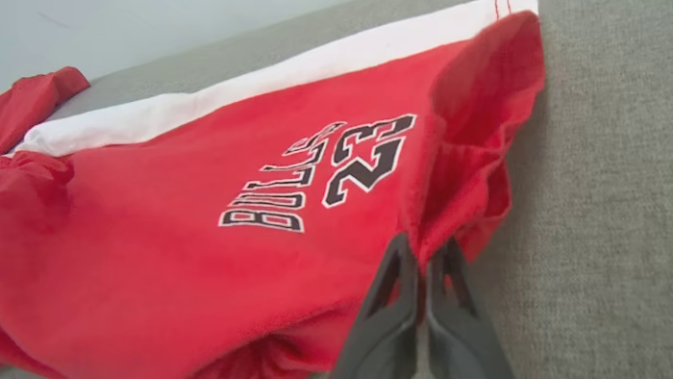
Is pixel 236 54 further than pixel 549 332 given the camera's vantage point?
Yes

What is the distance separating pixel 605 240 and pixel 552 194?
0.024 m

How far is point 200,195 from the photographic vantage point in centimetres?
17.7

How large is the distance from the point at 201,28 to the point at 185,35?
0.092ft

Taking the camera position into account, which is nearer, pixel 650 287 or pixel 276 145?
pixel 650 287

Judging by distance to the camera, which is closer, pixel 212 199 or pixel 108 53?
pixel 212 199

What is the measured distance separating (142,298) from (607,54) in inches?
7.26

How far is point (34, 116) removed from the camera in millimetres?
446

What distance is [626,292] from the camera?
11.7 centimetres

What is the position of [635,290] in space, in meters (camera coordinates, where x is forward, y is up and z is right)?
(0.116, -0.028, 0.081)

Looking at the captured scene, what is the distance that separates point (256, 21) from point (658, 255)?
524mm

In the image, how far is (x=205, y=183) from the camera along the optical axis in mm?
185

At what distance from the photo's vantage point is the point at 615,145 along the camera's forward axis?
0.472 ft

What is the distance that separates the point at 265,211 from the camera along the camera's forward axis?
15.2 cm

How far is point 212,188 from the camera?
0.179 meters

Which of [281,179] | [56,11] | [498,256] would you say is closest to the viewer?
[498,256]

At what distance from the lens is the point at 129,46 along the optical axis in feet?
2.174

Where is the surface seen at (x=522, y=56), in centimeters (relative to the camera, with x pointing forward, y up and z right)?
(17.2, 5.2, 7.1)

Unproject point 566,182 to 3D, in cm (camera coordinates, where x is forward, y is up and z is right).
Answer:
(14.6, 0.3, 7.6)

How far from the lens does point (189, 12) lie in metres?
0.584

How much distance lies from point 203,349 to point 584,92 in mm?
152

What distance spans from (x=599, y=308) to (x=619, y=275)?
0.038 ft

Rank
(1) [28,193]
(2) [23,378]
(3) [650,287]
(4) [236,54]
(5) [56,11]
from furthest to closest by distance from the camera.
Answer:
(5) [56,11], (4) [236,54], (2) [23,378], (1) [28,193], (3) [650,287]
